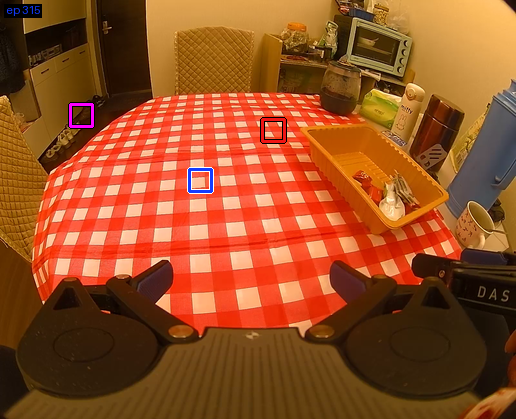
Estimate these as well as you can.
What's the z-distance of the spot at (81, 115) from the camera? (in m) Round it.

2.08m.

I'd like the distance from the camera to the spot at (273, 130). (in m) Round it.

0.57m.

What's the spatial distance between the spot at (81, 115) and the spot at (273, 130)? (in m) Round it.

2.60m.

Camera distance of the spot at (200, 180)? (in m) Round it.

0.42m.

